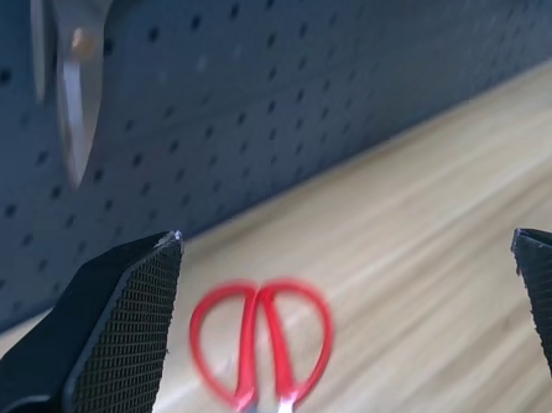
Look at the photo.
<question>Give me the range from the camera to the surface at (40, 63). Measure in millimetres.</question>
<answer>~209 mm</answer>
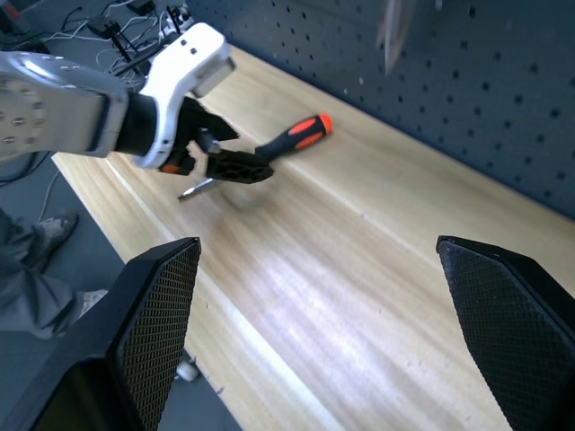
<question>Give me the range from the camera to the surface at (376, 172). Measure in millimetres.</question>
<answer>~347 mm</answer>
